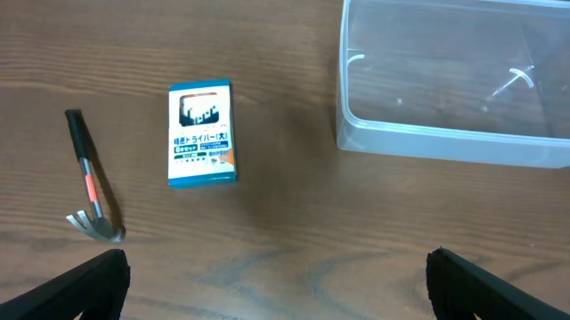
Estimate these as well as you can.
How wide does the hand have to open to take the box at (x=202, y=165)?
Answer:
8 centimeters.
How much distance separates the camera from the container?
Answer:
42 centimeters.
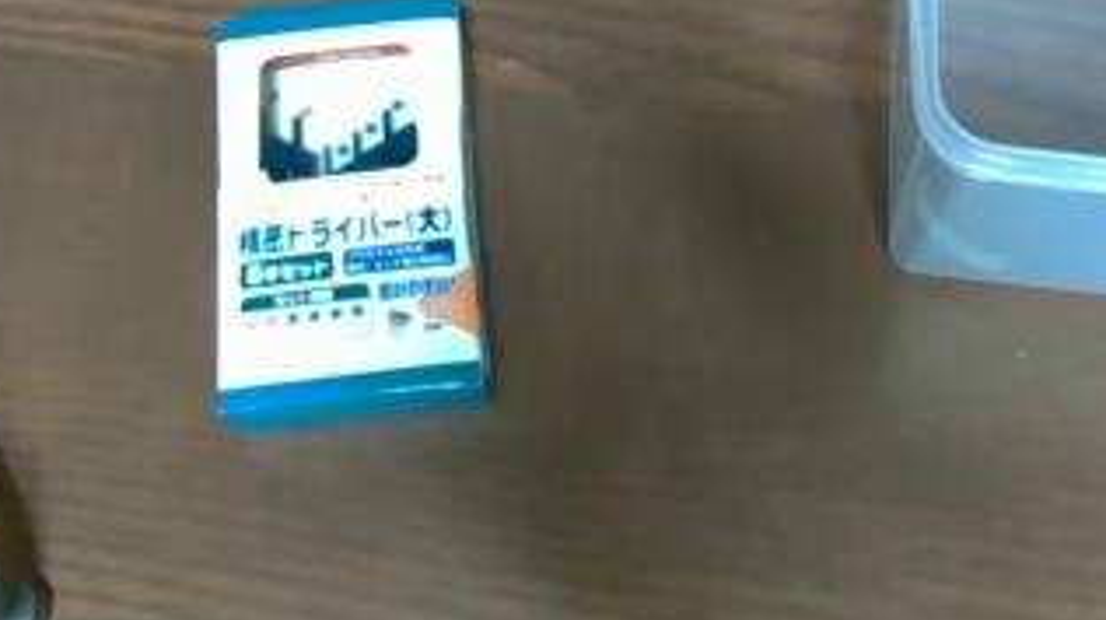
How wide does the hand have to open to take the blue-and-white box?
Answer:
8 centimeters.
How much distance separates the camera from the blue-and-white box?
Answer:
33 centimeters.
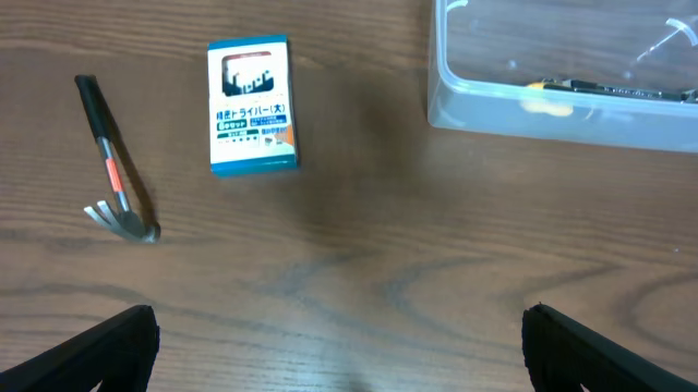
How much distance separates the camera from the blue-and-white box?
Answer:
33 centimeters.
